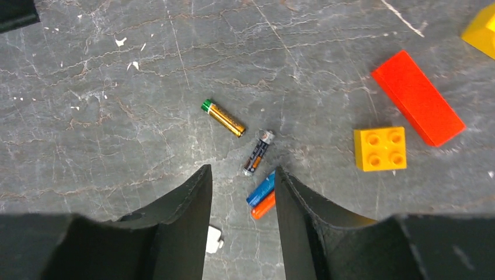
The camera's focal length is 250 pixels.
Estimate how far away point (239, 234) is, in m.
0.230
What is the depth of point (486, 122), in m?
0.197
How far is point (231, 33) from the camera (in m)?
0.215
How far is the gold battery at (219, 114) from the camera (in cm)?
21.1
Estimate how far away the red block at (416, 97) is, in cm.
18.8
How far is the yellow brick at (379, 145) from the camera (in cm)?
18.9
